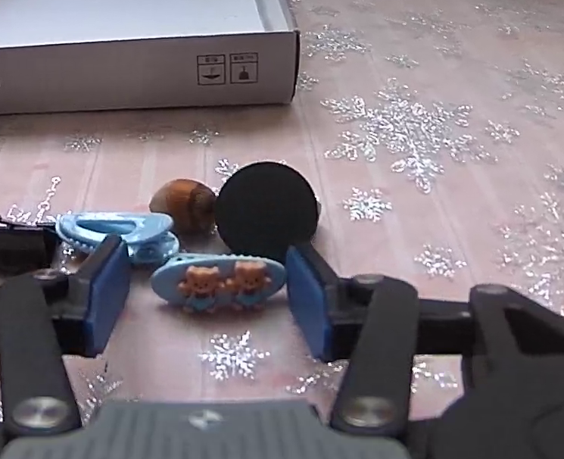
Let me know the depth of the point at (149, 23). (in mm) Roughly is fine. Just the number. 312
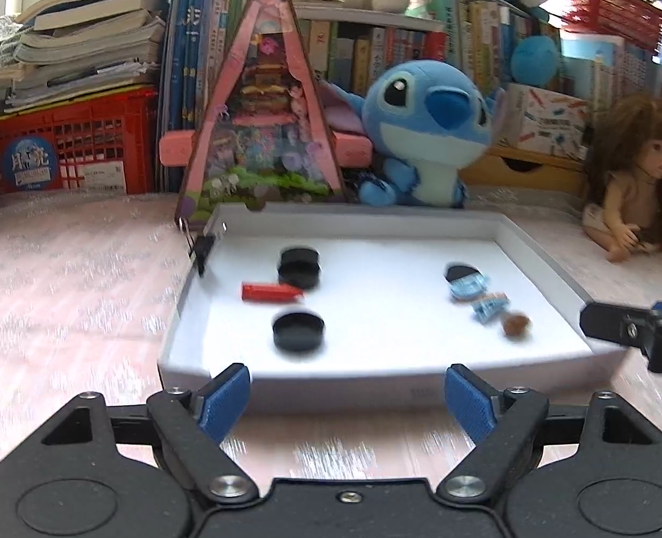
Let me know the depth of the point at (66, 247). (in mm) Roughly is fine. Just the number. 340
